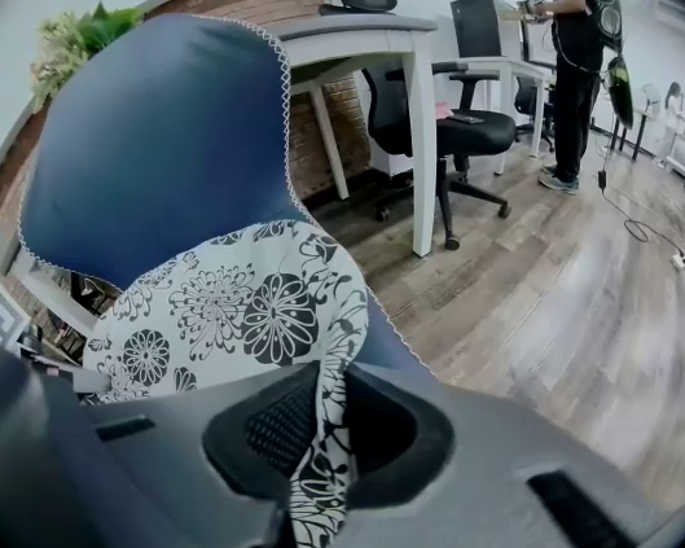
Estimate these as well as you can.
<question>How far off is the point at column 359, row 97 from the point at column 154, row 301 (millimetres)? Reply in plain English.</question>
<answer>Close to 1346 millimeters.</answer>
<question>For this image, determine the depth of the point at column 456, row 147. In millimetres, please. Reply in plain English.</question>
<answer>The point at column 456, row 147 sits about 513 millimeters away.</answer>
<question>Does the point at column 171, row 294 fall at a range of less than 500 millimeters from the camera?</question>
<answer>yep</answer>
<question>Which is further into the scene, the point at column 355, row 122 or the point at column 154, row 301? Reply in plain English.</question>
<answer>the point at column 355, row 122</answer>
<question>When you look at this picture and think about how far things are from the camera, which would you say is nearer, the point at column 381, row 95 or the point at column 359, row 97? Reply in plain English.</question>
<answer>The point at column 381, row 95 is nearer.</answer>
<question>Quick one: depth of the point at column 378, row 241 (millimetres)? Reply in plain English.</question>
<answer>It's about 865 millimeters away.</answer>
